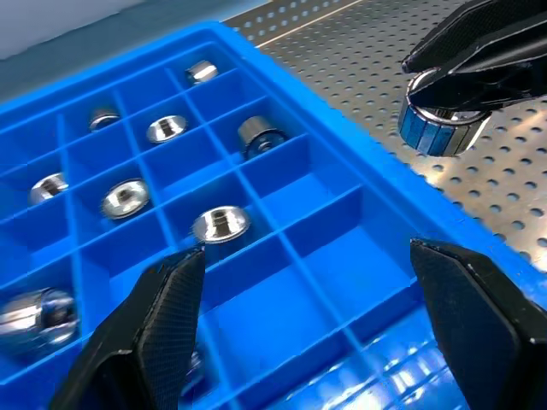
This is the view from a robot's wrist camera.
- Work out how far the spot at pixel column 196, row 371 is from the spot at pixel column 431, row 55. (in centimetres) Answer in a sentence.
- The spot at pixel column 196, row 371 and the spot at pixel column 431, row 55 sit about 17.2 centimetres from each other.
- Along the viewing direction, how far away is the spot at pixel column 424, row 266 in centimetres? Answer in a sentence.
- In camera coordinates, the spot at pixel column 424, row 266 has a depth of 9.8 centimetres.
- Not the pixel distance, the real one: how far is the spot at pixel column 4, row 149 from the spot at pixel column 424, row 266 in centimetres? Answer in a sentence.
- The segment joining the spot at pixel column 4, row 149 and the spot at pixel column 424, row 266 has a length of 31.5 centimetres.
